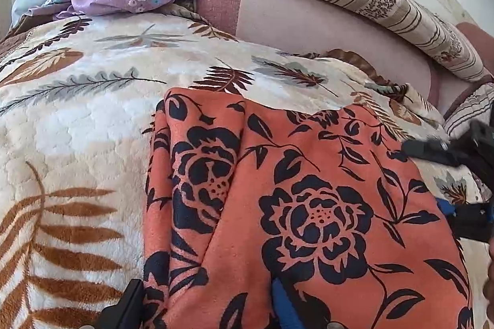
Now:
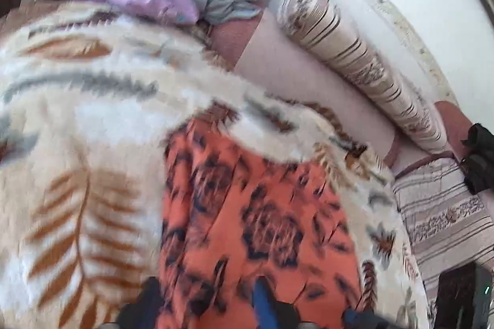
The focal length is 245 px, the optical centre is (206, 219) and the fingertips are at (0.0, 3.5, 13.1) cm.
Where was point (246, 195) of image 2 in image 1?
[267, 172]
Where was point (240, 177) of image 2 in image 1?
[252, 146]
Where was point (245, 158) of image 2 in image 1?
[259, 116]
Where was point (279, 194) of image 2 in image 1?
[321, 158]
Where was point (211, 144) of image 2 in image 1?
[198, 106]
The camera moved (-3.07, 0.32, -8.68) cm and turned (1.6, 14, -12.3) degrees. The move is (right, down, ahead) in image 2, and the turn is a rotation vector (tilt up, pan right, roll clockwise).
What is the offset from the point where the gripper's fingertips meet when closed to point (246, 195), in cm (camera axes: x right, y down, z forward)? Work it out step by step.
Same point in image 1: (267, 172)
Lens distortion: small
With the camera's turn undone = (267, 172) rotated by (-1.6, -14, 12.3) degrees = (214, 188)
Parallax in x = 214 − 246 = -32 px
Pixels from centre = 214 − 206 = 8 px
Depth = (focal length × move right − pixels from centre × move ahead) / parallax = (245 × (-3.07) − 8 × (-8.68)) / (-32) = (-752.15 − (-69.44)) / (-32) = -682.71 / (-32) = 21.3 cm
Right of the camera = (x − centre x) × depth / focal length = (246 − 206) × 21.3 / 245 = 3.5 cm
Down from the camera = (y − centre y) × depth / focal length = (195 − 219) × 21.3 / 245 = -2.1 cm
Offset = (right, down, depth) − fingertips = (3.5, -2.1, 21.3) − (0.0, 3.5, 13.1) = (3.5, -5.6, 8.2) cm
Would closing now pinch that exact spot? no
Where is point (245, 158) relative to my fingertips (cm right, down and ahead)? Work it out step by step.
Same point in image 1: (259, 116)
Lens distortion: too large to triangulate
Estimated depth ≈ 25.0 cm
Right of the camera = (x − centre x) × depth / focal length = (245 − 206) × 25.0 / 245 = 4.0 cm
Down from the camera = (y − centre y) × depth / focal length = (158 − 219) × 25.0 / 245 = -6.2 cm
Offset = (right, down, depth) − fingertips = (4.0, -6.2, 25.0) − (0.0, 3.5, 13.1) = (4.0, -9.7, 11.9) cm
Would closing now pinch that exact spot? no
